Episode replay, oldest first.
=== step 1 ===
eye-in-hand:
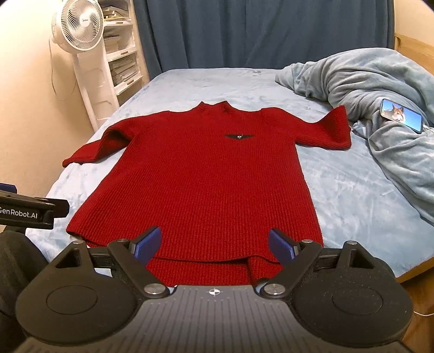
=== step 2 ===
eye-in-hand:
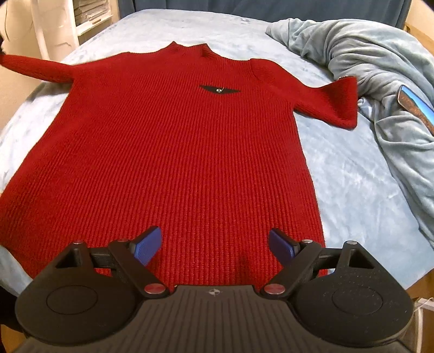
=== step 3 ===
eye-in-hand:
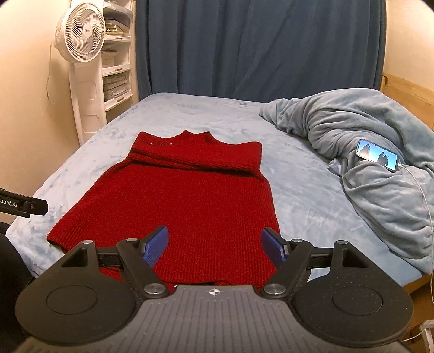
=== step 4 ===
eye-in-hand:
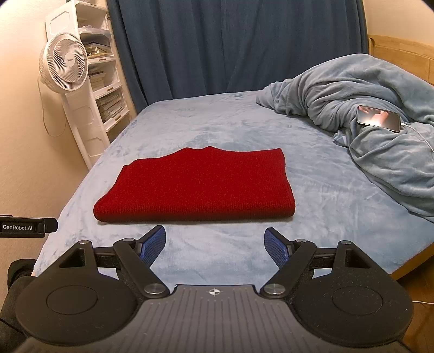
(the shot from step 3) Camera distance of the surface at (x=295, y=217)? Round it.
Depth: 49 cm.

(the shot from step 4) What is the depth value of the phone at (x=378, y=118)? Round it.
About 47 cm from the camera.

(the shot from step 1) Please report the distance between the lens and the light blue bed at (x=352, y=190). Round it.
It's 41 cm away.

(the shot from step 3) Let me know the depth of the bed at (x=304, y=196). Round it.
Approximately 57 cm.

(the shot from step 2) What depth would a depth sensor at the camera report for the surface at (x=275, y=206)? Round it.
Approximately 26 cm.

